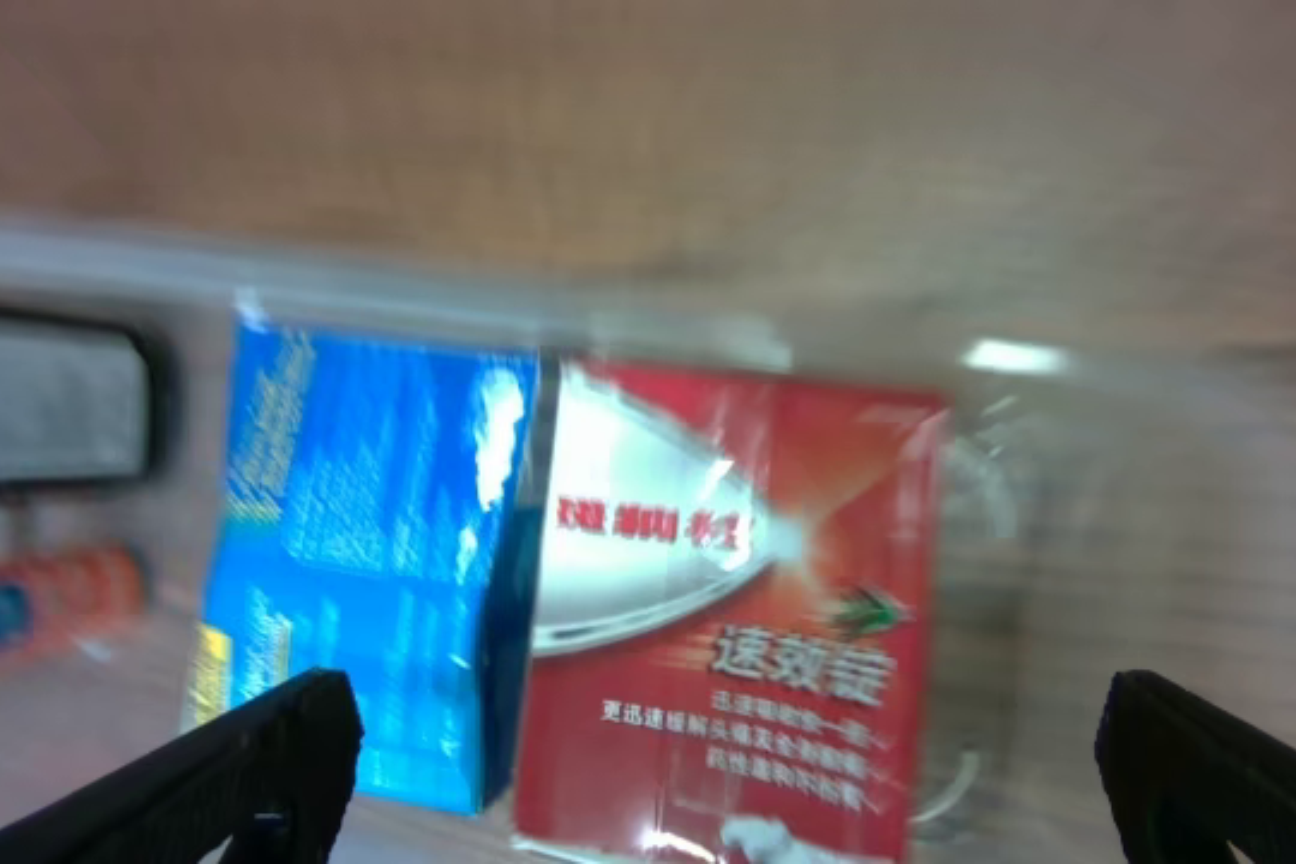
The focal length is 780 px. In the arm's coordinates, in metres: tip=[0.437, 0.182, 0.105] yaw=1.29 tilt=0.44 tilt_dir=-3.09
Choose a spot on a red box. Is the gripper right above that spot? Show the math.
Red box: pixel (721, 711)
Going straight down, the gripper lands at: (752, 632)
Error right in the image ≈ -0.005 m
Error up in the image ≈ -0.014 m
Image right, in the arm's axes = (cos(yaw), sin(yaw)) = (cos(1.29), sin(1.29)) = (0.277, 0.961)
Image up, in the arm's axes = (-sin(yaw), cos(yaw)) = (-0.961, 0.277)
Move = error right · image right + error up · image up = -0.005 · (0.277, 0.961) + (-0.014) · (-0.961, 0.277) = (0.012, -0.009) m
Goal = tip + move = (0.437, 0.182) + (0.012, -0.009) = (0.449, 0.173) m
Distance to move = √(0.012² + (-0.009)²) = 0.015 m
Lined up (within 0.02 m)? 0.015 < 0.02, so yes
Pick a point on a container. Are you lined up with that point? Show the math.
Container: pixel (1134, 524)
Going straight down, the gripper lands at: (752, 632)
Error right in the image ≈ 0.086 m
Error up in the image ≈ 0.011 m
Image right, in the arm's axes = (cos(yaw), sin(yaw)) = (cos(1.29), sin(1.29)) = (0.277, 0.961)
Image up, in the arm's axes = (-sin(yaw), cos(yaw)) = (-0.961, 0.277)
Move = error right · image right + error up · image up = 0.086 · (0.277, 0.961) + 0.011 · (-0.961, 0.277) = (0.013, 0.086) m
Goal = tip + move = (0.437, 0.182) + (0.013, 0.086) = (0.450, 0.268) m
Distance to move = √(0.013² + 0.086²) = 0.087 m
Lined up (within 0.02 m)? 0.087 ≥ 0.02, so no
